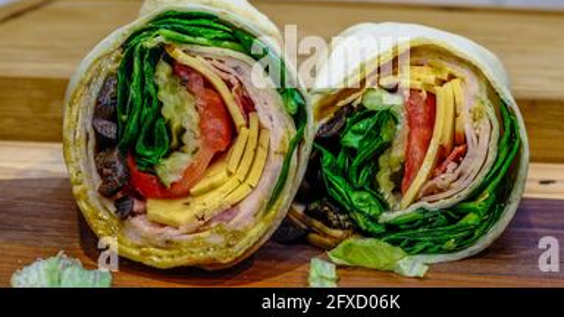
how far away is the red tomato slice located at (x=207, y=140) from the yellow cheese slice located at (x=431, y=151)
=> 7.0 cm
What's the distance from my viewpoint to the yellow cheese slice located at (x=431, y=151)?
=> 46.5 cm
